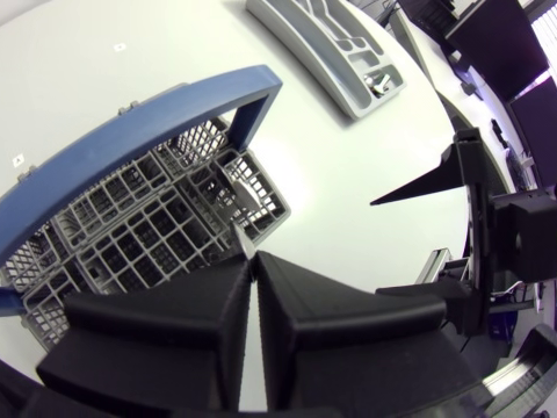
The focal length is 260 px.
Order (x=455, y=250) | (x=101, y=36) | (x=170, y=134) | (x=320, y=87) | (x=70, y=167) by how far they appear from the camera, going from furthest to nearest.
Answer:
(x=455, y=250) → (x=320, y=87) → (x=101, y=36) → (x=170, y=134) → (x=70, y=167)

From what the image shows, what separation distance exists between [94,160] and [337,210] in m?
0.35

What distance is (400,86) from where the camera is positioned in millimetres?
538

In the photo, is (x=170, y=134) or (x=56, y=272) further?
(x=56, y=272)

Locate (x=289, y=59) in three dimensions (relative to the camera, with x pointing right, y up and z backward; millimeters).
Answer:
(26, 277, -436)

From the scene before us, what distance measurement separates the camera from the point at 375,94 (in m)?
0.51

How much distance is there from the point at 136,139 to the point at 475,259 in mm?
229

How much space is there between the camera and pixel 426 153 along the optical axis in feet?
1.81

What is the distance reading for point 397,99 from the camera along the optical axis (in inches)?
22.16

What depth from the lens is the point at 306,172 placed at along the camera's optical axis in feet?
1.25

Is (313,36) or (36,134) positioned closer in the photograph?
(36,134)

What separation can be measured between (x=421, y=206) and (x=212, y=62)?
0.48 meters

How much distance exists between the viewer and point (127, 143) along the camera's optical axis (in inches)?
3.03

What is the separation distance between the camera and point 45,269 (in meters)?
0.12

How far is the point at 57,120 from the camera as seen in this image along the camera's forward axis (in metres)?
0.24

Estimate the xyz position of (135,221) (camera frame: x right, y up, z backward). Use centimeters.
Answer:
(-9.8, -1.0, -16.3)

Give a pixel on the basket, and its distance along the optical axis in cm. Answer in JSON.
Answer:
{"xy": [128, 233], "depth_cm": 15.9}

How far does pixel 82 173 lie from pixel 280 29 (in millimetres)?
476
